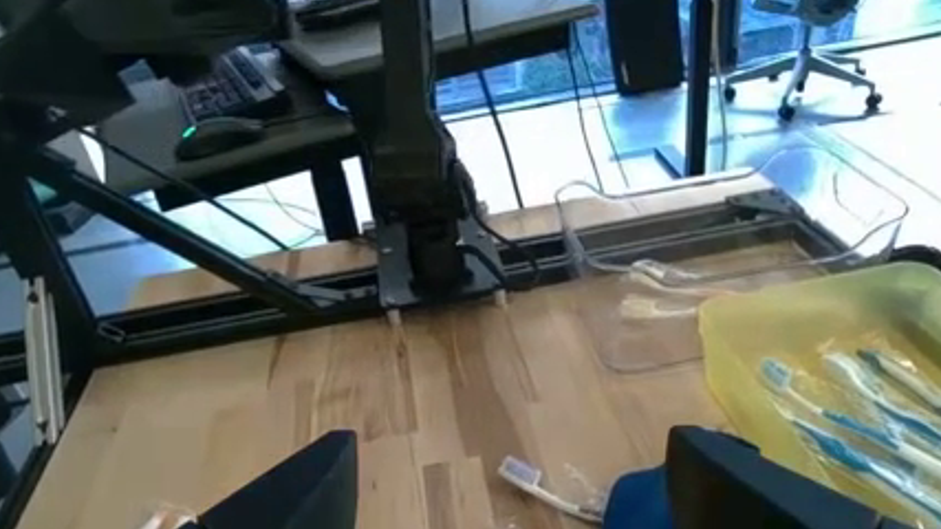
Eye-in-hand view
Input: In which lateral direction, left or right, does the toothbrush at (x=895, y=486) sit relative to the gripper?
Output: Right.
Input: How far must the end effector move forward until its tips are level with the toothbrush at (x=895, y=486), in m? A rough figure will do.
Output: 0.27 metres.
